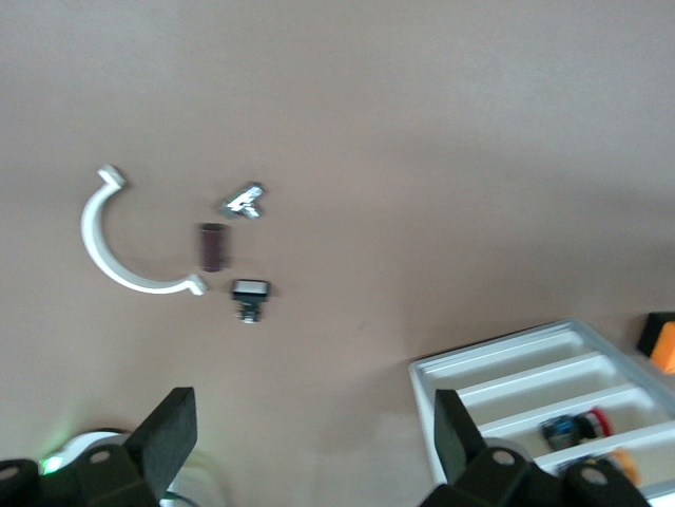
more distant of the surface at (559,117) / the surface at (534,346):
The surface at (534,346).
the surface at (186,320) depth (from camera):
23.9 in.
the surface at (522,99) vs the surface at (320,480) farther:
The surface at (320,480).
